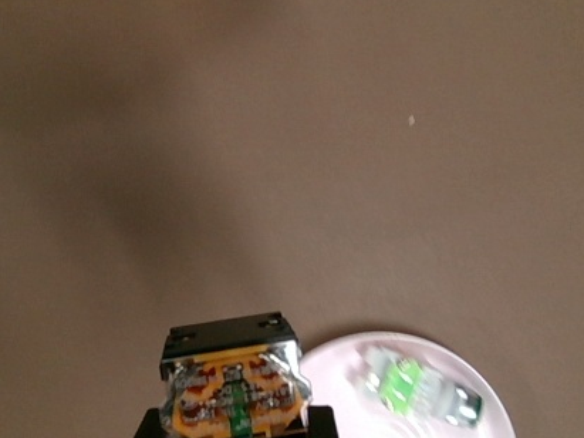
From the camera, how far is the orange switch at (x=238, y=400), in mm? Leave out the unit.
129

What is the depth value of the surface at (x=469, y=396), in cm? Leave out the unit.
36.2

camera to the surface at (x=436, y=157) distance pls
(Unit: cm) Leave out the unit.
39.3

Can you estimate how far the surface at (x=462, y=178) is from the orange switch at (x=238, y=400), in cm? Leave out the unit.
30.4

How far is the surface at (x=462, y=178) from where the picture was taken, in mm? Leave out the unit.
393

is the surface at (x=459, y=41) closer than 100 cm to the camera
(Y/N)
Y

